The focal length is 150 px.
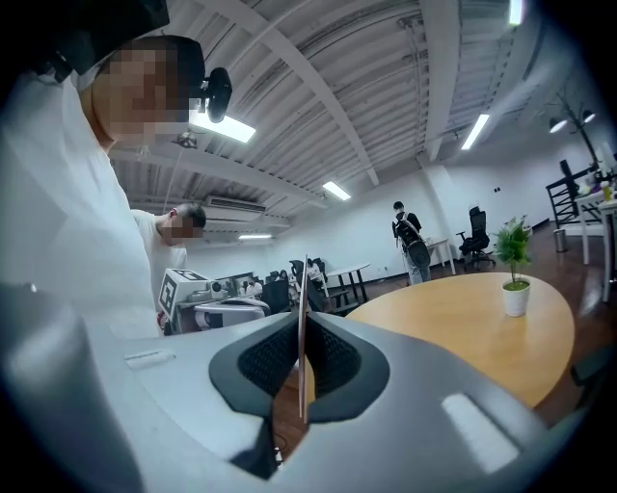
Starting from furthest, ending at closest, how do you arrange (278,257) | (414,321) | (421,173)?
(278,257) > (421,173) > (414,321)

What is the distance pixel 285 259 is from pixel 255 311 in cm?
618.0

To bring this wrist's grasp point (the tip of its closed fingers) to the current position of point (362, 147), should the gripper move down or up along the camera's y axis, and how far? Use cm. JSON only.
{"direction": "up", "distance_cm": 179.6}

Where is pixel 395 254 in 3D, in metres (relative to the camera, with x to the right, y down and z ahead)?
(2.672, 0.379, 3.901)

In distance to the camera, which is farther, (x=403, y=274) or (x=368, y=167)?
(x=403, y=274)

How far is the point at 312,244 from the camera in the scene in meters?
5.51

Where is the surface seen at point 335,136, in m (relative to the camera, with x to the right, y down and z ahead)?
(0.562, -1.990, 2.336)

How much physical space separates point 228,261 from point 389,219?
234.27 inches

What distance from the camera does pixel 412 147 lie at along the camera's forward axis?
117.03 inches

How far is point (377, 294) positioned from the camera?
3.23 meters

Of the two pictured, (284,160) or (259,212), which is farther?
(259,212)

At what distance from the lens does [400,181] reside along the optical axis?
374.7 cm

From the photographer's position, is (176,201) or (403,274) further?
(403,274)

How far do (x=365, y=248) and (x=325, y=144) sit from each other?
3242 mm

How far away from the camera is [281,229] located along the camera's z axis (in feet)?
20.58

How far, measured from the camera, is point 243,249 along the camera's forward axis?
233.01 inches

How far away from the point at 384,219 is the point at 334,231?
5.664ft

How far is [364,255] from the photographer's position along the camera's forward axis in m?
4.45

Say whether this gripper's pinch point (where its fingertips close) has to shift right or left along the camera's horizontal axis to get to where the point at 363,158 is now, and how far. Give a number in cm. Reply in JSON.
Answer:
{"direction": "right", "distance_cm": 121.8}

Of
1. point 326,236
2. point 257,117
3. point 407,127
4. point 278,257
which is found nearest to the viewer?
point 257,117

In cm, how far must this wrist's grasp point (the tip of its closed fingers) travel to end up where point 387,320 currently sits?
76.7

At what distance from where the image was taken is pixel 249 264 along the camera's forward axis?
5964 millimetres

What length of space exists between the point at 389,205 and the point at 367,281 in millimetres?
2488

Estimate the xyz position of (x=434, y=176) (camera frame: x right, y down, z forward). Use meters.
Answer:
(3.599, -1.837, 3.066)

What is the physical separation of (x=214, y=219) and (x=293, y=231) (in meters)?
3.17

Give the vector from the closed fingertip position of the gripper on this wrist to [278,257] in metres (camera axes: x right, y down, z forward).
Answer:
(-1.266, 0.658, 6.387)

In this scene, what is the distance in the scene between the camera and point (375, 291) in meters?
3.48
